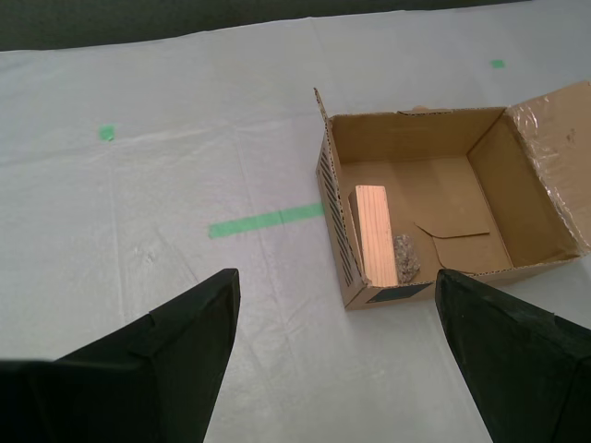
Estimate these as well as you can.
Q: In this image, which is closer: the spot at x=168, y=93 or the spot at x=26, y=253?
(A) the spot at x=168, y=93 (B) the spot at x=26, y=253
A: B
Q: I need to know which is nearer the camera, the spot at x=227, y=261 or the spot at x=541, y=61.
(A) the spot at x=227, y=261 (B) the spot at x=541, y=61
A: A
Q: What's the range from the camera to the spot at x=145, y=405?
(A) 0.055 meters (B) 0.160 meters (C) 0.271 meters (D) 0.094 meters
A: A
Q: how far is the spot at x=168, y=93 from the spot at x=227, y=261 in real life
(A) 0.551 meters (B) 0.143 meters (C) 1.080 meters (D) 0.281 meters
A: D
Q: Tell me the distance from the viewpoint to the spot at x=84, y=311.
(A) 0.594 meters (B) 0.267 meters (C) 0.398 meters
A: C
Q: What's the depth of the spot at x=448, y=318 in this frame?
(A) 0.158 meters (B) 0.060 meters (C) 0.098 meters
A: C
